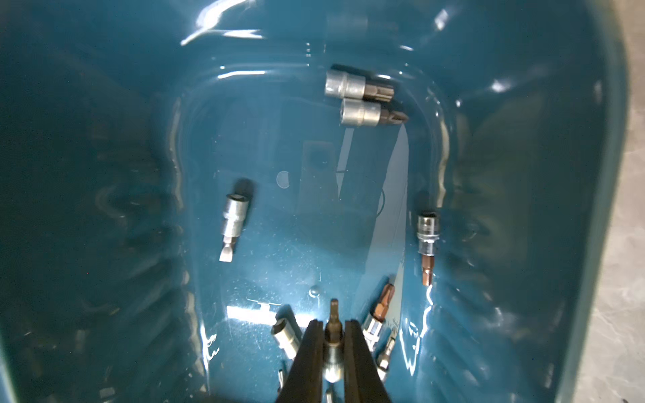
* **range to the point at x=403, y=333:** 5.4 in.
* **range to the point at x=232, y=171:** 4.4 in.
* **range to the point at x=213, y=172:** 4.4 in.
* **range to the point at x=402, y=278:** 5.1 in.
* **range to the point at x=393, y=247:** 4.9 in.
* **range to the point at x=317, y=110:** 4.2 in.
